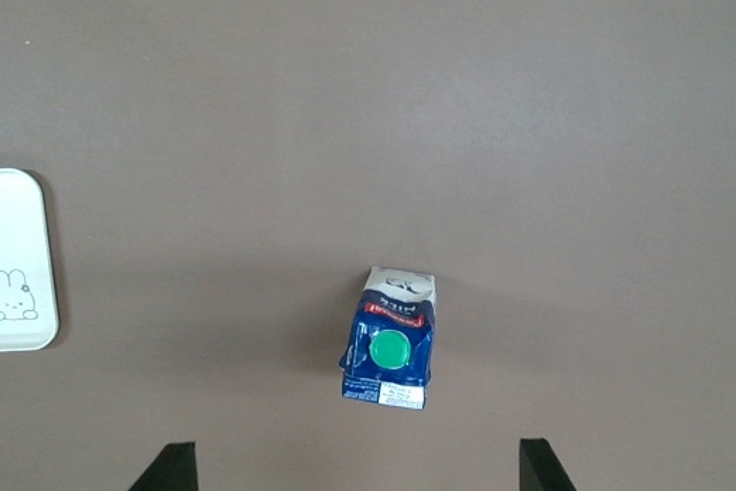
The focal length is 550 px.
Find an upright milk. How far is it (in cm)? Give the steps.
Location: (392, 357)
Endpoints: (351, 331), (431, 343)
Span in the image = sqrt((431 - 351)^2 + (343 - 331)^2) = 81 px
Physical span: about 6.9 cm
Depth = focal length * physical span / span in the image = 550 * 6.9 / 81 = 46.9 cm
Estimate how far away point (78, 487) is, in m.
0.70
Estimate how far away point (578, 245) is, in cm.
64.5
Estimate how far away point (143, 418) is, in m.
0.69
